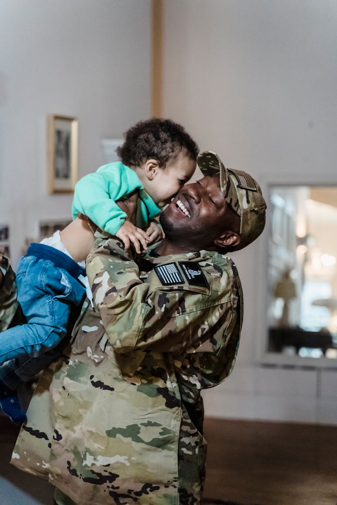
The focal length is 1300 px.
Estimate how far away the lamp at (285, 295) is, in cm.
639.4
